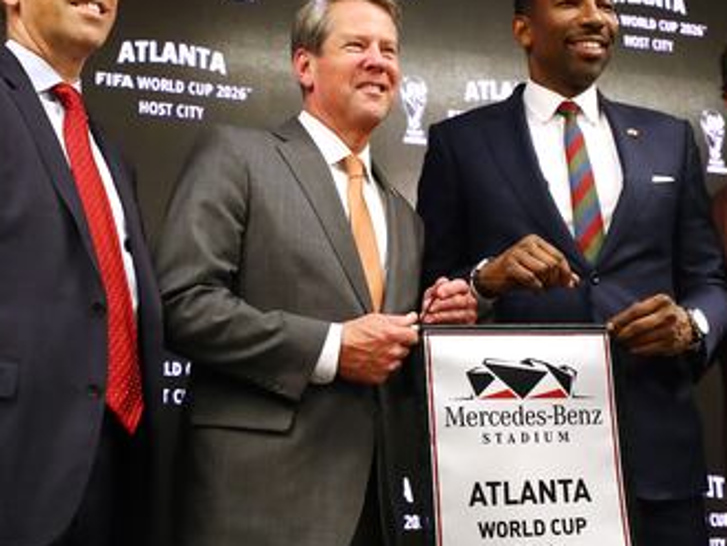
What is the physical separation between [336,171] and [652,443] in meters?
0.85

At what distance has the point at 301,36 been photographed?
230 centimetres

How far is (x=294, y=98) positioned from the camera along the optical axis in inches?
139

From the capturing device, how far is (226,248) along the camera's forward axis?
201 centimetres

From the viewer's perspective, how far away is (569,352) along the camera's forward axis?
203 centimetres

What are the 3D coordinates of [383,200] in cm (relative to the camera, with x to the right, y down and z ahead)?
(4, -16, 225)

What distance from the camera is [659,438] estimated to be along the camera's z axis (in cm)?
210

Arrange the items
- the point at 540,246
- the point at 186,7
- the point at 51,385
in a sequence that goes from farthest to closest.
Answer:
the point at 186,7, the point at 540,246, the point at 51,385

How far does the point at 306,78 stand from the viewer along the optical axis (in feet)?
7.50

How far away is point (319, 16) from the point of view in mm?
2282

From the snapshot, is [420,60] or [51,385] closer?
[51,385]

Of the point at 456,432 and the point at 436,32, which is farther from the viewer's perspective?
the point at 436,32

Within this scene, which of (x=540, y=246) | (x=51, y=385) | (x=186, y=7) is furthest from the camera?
(x=186, y=7)

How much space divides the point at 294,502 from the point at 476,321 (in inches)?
21.6

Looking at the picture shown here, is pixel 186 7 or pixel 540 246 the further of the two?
pixel 186 7

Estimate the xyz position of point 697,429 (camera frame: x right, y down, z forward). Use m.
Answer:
(0.69, 0.32, 2.17)

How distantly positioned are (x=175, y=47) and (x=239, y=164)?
1506 mm

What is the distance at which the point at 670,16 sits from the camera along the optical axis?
403cm

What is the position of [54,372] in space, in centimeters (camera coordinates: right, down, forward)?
(-49, 16, 171)

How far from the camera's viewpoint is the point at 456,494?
1.91m

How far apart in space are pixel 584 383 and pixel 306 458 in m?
0.56

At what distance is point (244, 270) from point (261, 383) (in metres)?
0.25

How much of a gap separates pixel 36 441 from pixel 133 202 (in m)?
0.56
